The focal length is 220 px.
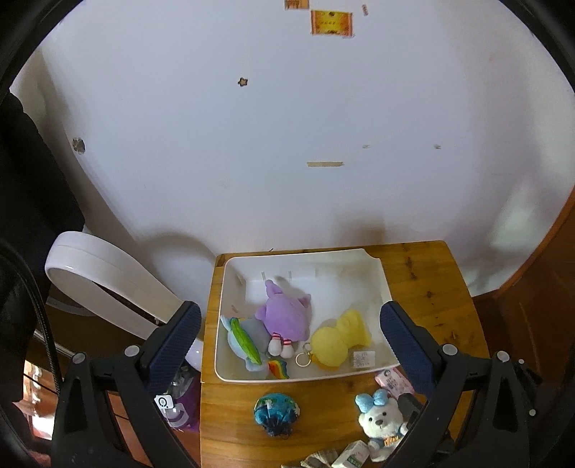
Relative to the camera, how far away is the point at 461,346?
326 millimetres

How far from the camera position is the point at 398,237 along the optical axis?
1.636 feet

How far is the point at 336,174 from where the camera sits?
37.6cm

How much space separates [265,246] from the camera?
0.521m

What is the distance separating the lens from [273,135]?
12.90 inches

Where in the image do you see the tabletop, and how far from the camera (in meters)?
(424, 288), 0.431 meters

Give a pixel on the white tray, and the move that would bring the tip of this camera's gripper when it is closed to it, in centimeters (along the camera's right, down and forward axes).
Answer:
(377, 273), offset (19.1, 3.0, 30.4)

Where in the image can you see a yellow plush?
(337, 338)

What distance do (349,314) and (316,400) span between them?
0.601ft

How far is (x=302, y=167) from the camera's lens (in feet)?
1.210

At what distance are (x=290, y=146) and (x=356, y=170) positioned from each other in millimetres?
124

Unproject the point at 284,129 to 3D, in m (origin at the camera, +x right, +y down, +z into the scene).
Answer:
(-0.004, -0.179, 0.319)

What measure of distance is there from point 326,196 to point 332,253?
0.121m

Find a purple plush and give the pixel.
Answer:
(287,317)

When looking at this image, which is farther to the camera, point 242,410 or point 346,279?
point 346,279

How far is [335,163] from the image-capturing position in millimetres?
359

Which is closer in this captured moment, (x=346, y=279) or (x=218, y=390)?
(x=218, y=390)

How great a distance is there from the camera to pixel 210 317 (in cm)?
42.5

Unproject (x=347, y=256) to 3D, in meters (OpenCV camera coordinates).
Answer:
(0.131, 0.031, 0.465)

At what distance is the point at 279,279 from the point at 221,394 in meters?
0.275
